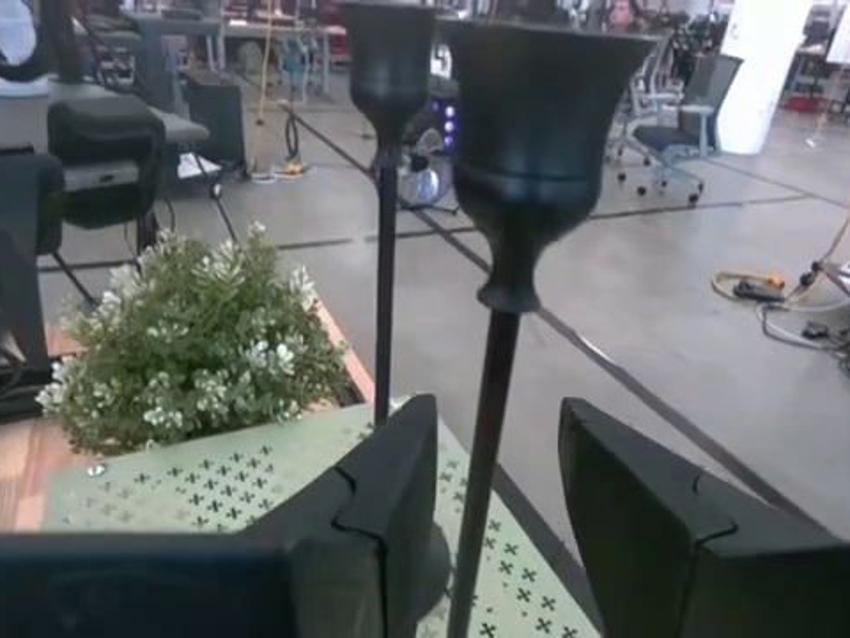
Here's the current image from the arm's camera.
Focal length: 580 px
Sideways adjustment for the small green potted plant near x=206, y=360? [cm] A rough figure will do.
Left by 16 centimeters
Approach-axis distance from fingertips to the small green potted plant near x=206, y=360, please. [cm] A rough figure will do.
Approximately 23 centimeters
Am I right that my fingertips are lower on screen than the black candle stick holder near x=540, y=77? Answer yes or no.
Yes
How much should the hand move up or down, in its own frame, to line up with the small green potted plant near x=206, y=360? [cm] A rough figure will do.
Down by 9 centimeters
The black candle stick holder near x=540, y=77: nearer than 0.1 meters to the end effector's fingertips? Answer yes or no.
Yes
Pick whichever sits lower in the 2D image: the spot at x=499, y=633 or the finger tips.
The spot at x=499, y=633
